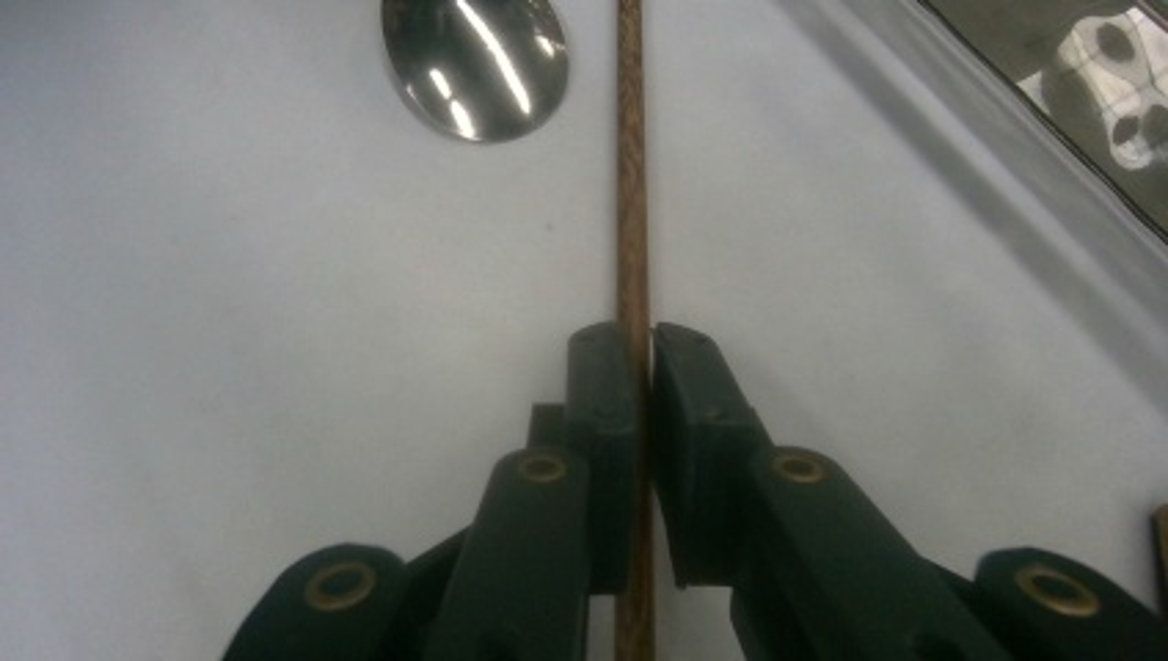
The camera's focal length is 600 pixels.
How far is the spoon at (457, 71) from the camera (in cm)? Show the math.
Physical size ~ 3.7 cm
Edge pixels: (398, 71), (566, 71)
Size in the image = 566 - 398 = 168 px
Distance from the camera = focal length * physical size / size in the image = 600 * 3.7 / 168 = 13.2 cm
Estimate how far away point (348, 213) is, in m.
0.124
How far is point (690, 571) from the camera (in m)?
0.073
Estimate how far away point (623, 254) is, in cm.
11.9
